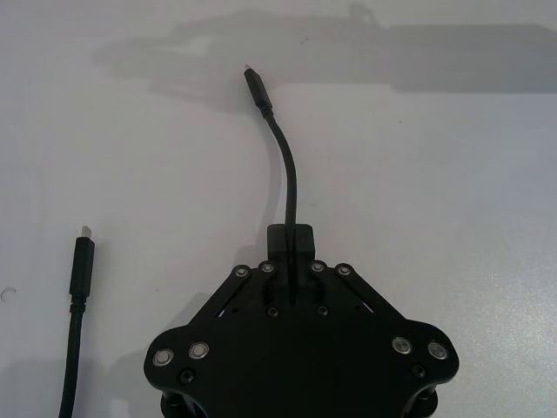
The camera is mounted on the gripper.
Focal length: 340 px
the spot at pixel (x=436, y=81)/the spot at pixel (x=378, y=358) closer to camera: the spot at pixel (x=378, y=358)
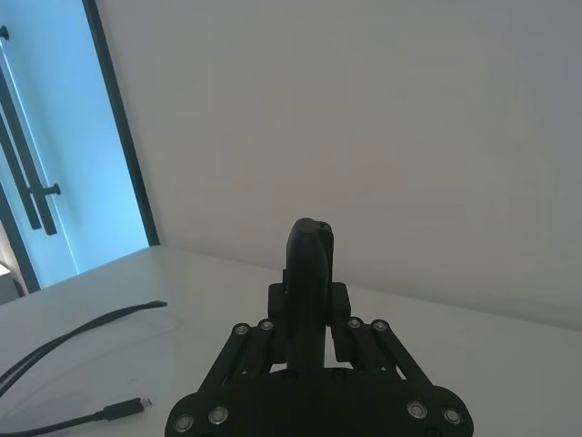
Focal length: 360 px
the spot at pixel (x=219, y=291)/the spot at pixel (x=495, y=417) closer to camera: the spot at pixel (x=495, y=417)
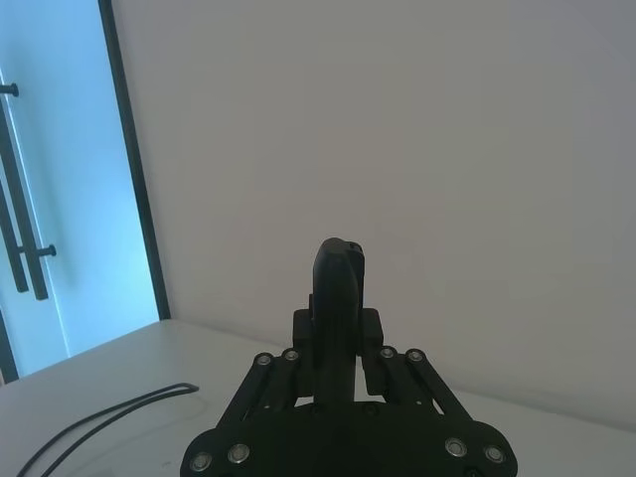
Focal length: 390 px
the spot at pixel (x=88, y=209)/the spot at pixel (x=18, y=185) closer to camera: the spot at pixel (x=88, y=209)
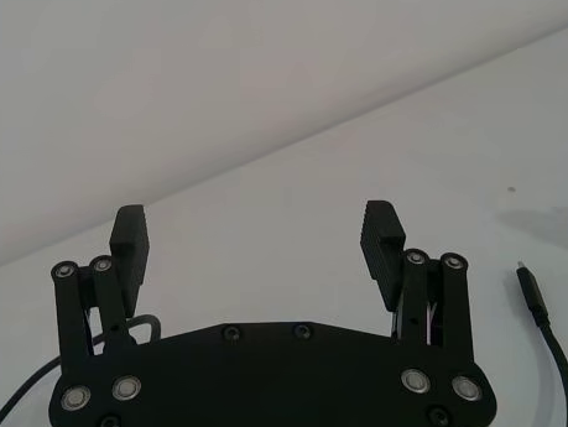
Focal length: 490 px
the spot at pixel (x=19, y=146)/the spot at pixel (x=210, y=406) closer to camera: the spot at pixel (x=210, y=406)
